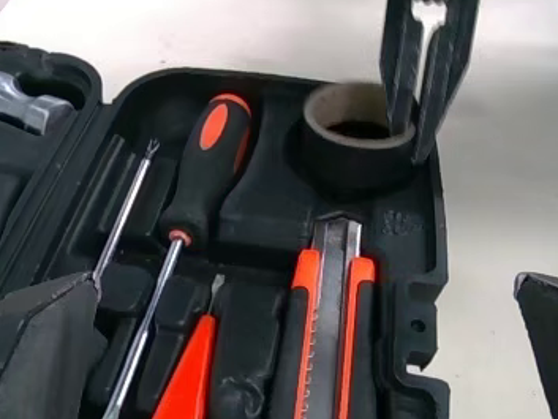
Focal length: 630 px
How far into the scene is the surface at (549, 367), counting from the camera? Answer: Approximately 92 mm
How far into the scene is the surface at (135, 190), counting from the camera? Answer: Approximately 245 mm
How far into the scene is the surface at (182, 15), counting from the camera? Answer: Approximately 380 mm
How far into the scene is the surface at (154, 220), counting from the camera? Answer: Approximately 238 mm
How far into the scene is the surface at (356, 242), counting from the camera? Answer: Approximately 232 mm
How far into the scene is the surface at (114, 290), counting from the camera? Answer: Approximately 211 mm
